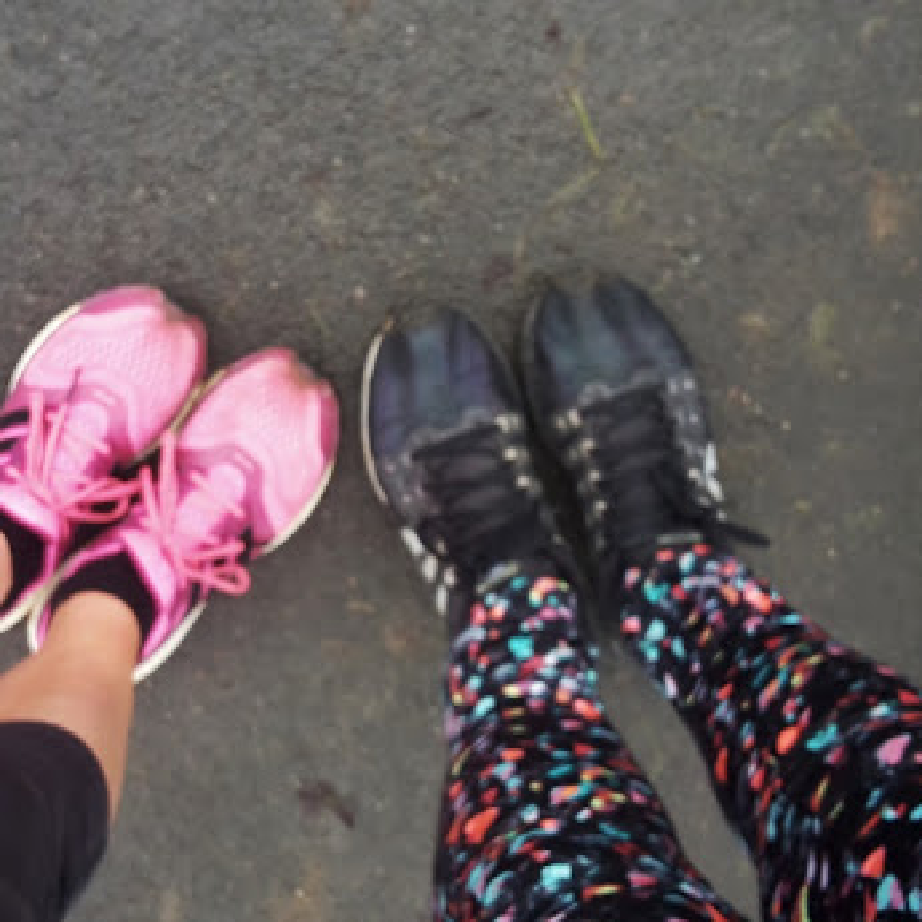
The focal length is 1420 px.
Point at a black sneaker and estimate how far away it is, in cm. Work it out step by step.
Position in the image: (624, 423)
Endpoints: (575, 292), (669, 543)
Apparent span = √((669 - 575)² + (543 - 292)²) = 268 px
Physical span ≈ 17.9 cm
Distance from the camera = focal length · physical span / apparent span = 1420 · 17.9 / 268 = 94.8 cm
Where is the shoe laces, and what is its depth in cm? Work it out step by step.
Position in the image: (653, 461)
Endpoints: (589, 404), (709, 541)
Apparent span = √((709 - 589)² + (541 - 404)²) = 182 px
Physical span ≈ 12.2 cm
Distance from the camera = focal length · physical span / apparent span = 1420 · 12.2 / 182 = 95.2 cm
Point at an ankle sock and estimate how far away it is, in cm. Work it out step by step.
Position in the image: (110, 583)
Endpoints: (68, 578), (153, 597)
Apparent span = √((153 - 68)² + (597 - 578)²) = 87 px
Physical span ≈ 5.7 cm
Distance from the camera = focal length · physical span / apparent span = 1420 · 5.7 / 87 = 93.0 cm
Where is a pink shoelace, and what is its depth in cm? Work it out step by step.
Position in the image: (183, 546)
Endpoints: (161, 444), (236, 594)
Apparent span = √((236 - 161)² + (594 - 444)²) = 168 px
Physical span ≈ 11.2 cm
Distance from the camera = focal length · physical span / apparent span = 1420 · 11.2 / 168 = 94.7 cm
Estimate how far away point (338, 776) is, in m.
0.99
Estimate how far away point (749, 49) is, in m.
0.92
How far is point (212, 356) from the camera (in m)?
0.97
